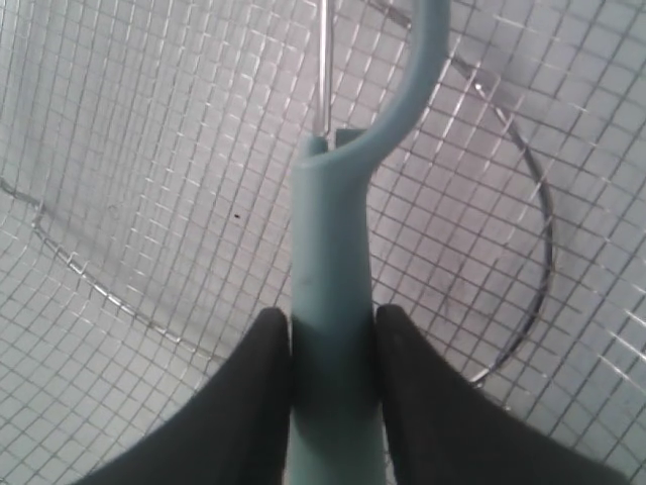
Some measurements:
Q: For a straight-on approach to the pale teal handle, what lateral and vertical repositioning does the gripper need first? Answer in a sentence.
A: To line the gripper up with the pale teal handle, it should move 3 mm right and 3 mm down.
